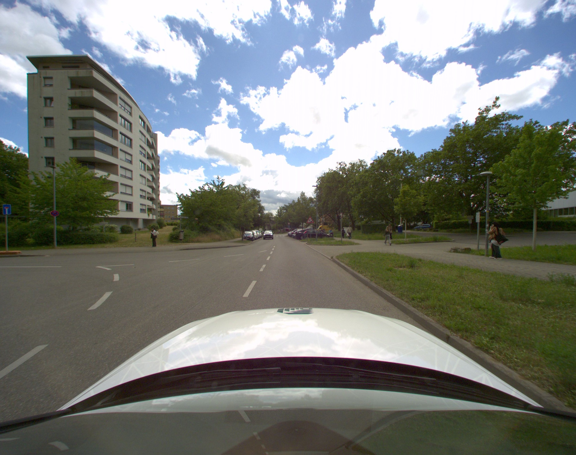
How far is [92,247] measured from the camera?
1682 cm

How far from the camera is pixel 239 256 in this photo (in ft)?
40.3

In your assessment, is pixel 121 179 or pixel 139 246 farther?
pixel 121 179

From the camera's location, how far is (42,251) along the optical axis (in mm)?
14559

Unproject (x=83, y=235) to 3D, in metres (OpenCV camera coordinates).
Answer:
(-17.25, 0.76, 17.85)

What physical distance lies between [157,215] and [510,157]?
6801 centimetres

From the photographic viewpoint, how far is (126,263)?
34.6 feet

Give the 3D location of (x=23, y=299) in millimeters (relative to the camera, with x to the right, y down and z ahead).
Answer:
(-6253, 1672, 5013)

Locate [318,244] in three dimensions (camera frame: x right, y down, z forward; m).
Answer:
(2.47, 1.69, 20.44)

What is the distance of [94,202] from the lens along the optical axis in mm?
18668

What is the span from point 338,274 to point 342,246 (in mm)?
10950

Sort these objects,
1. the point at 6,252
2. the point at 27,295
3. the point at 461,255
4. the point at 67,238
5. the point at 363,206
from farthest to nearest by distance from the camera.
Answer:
1. the point at 363,206
2. the point at 67,238
3. the point at 6,252
4. the point at 461,255
5. the point at 27,295

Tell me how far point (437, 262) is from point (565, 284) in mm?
3163

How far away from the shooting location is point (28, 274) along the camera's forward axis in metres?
8.05

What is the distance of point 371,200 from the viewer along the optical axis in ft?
106

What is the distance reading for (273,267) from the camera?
27.8ft

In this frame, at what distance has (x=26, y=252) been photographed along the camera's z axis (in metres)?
14.1

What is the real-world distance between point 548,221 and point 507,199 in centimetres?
2378

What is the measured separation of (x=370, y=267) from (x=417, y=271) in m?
1.36

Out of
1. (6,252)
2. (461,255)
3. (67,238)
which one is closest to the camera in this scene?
(461,255)

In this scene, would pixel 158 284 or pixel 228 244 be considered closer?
pixel 158 284

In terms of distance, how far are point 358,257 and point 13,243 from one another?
80.9 ft

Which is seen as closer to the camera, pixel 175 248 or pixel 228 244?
pixel 175 248
